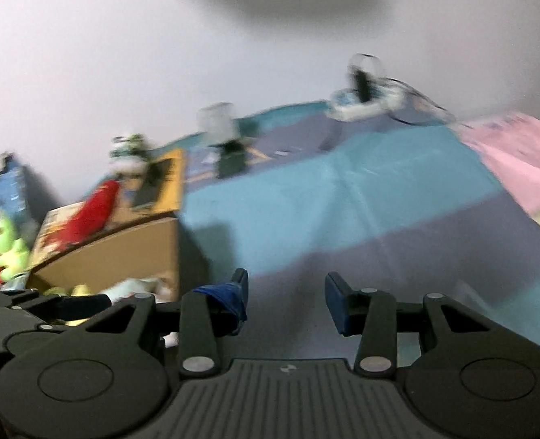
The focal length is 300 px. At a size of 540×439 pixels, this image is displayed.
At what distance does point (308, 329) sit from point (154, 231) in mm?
248

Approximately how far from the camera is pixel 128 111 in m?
0.637

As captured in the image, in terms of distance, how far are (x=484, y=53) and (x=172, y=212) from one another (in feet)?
2.830

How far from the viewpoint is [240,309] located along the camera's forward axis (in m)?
0.104

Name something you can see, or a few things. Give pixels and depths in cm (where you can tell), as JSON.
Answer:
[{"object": "green plush toy", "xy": [6, 247]}, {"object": "red plush", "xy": [95, 214], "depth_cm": 58.8}]

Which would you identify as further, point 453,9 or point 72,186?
point 72,186

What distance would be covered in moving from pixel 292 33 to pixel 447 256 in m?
0.531

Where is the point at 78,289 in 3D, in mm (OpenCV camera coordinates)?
(-289, 109, 378)

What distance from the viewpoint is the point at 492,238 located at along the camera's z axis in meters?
0.332

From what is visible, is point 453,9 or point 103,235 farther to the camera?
point 453,9

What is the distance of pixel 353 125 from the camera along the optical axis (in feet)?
1.957

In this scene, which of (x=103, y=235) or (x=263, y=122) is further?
(x=263, y=122)

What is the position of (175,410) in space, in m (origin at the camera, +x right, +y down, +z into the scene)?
(-0.017, 0.034, 0.044)

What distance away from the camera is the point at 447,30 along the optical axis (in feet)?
1.780

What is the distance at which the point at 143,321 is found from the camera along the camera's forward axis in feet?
0.241

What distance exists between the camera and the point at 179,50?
1.833 feet

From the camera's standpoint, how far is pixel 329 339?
1.054ft

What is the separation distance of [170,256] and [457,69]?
0.812 metres
